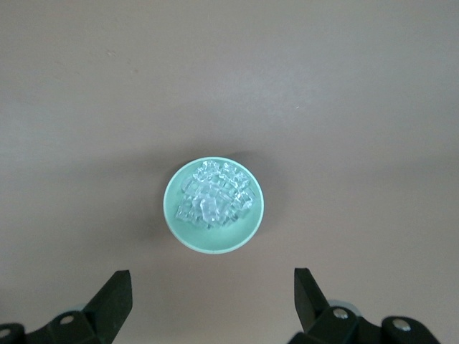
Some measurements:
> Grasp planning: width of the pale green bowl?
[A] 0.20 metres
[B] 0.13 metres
[B]
